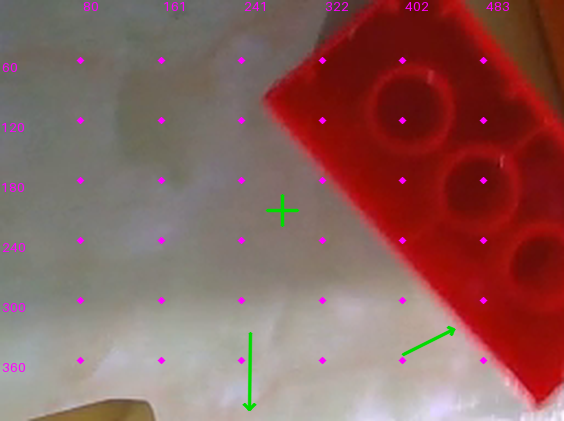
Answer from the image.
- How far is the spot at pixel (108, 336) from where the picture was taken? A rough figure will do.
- The distance between the lens and the spot at pixel (108, 336) is 15 cm.
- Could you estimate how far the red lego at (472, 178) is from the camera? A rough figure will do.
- The red lego at (472, 178) appears at a camera distance of 13 cm.
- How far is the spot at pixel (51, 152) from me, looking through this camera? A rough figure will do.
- The camera's distance to the spot at pixel (51, 152) comes out to 15 cm.
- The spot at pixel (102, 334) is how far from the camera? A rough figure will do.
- From where the picture was taken, the spot at pixel (102, 334) is about 15 cm away.
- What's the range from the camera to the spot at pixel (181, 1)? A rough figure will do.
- Along the camera's viewing axis, the spot at pixel (181, 1) is 14 cm out.
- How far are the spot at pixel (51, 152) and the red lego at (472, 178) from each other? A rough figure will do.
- Between the spot at pixel (51, 152) and the red lego at (472, 178), the distance is 7 cm.
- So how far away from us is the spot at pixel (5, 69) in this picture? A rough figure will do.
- The estimated depth of the spot at pixel (5, 69) from the camera is 15 cm.
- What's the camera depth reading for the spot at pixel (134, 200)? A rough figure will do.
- Measured from the camera, the spot at pixel (134, 200) is 15 cm away.
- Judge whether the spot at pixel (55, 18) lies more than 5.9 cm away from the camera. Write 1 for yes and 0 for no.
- 1
